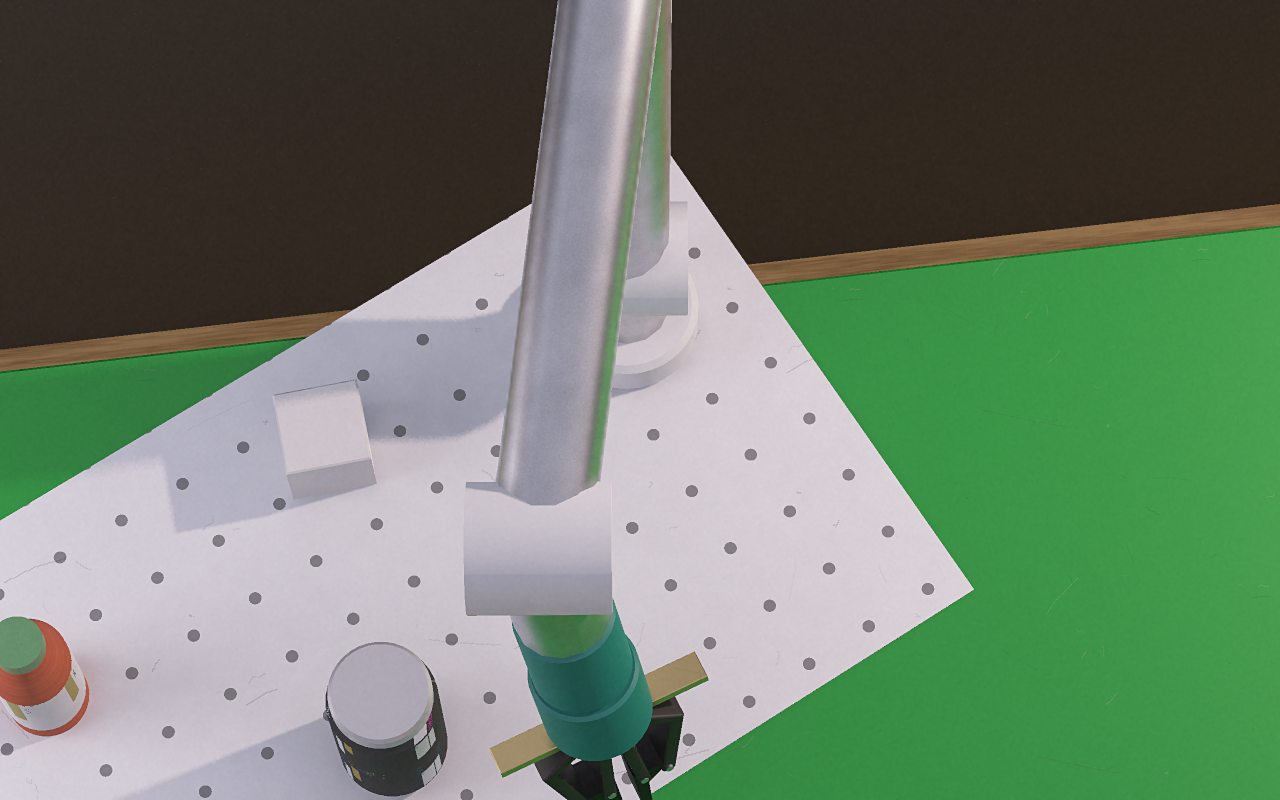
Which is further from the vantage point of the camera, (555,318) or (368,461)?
(368,461)

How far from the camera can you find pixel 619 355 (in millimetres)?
2250

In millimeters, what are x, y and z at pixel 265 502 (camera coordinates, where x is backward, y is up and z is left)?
(-2258, -61, 223)

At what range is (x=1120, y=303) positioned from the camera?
2.299 meters

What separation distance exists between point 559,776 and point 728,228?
943 millimetres

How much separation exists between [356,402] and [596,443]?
1.362ft

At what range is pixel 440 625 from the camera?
7.327 feet

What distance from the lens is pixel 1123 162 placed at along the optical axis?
9.392ft

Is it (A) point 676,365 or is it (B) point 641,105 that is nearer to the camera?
(B) point 641,105

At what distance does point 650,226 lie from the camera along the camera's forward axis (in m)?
2.113

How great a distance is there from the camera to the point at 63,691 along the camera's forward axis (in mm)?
2151

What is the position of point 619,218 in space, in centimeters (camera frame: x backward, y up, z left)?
(-183.9, 8.8, 1.0)

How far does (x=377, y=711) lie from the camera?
2087 millimetres

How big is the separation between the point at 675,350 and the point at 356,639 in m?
0.255

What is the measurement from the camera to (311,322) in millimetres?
2958

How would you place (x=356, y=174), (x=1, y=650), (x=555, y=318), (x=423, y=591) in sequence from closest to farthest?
(x=555, y=318) → (x=1, y=650) → (x=423, y=591) → (x=356, y=174)

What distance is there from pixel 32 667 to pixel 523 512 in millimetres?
414
